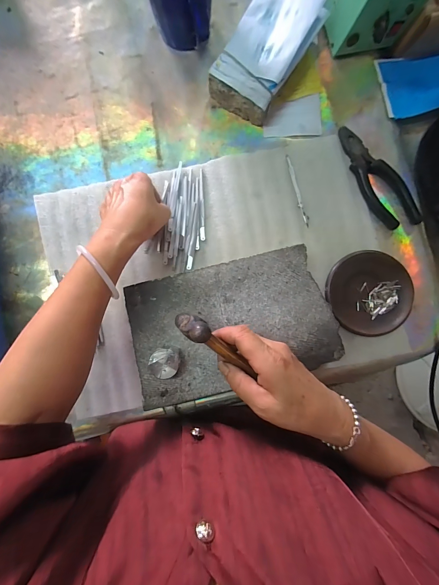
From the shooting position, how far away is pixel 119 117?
401mm

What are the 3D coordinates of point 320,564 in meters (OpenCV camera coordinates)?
(0.065, 0.176, 0.176)

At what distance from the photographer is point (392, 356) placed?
373 millimetres

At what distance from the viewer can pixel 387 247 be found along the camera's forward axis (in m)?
0.390

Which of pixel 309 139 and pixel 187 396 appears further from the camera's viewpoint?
pixel 309 139

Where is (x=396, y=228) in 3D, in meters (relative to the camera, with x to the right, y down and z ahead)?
(0.253, -0.091, 0.388)

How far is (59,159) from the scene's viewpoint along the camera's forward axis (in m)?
0.403

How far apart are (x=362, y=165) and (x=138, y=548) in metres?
0.483

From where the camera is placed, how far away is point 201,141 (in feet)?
1.329

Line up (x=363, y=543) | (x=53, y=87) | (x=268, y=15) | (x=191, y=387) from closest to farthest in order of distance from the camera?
(x=363, y=543)
(x=191, y=387)
(x=268, y=15)
(x=53, y=87)

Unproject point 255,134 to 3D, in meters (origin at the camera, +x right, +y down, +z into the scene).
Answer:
(0.053, -0.233, 0.400)

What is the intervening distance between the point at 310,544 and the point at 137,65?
591 mm

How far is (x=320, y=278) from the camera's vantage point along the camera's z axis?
37.8 cm

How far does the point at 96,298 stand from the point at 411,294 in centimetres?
39.1

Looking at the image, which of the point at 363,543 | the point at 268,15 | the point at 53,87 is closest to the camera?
the point at 363,543

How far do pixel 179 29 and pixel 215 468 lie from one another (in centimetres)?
53.6

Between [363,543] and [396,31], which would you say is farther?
[396,31]

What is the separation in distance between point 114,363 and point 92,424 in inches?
3.44

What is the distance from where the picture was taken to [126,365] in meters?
0.383

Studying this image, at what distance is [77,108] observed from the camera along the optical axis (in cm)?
40.4

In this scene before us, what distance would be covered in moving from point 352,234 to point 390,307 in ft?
0.371

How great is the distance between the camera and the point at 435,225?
1.257 ft
